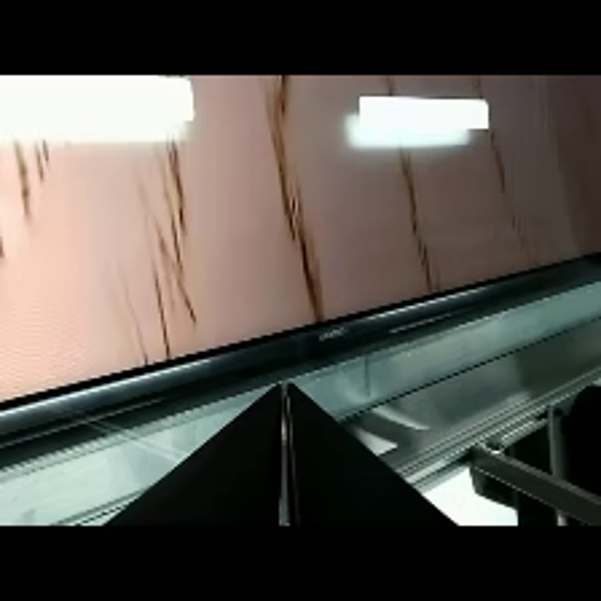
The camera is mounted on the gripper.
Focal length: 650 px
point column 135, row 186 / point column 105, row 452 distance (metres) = 0.143
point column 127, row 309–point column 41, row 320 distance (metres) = 0.046
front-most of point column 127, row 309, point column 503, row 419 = point column 127, row 309
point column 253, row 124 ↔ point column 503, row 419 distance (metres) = 0.345
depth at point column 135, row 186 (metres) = 0.346
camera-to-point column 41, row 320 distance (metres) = 0.319
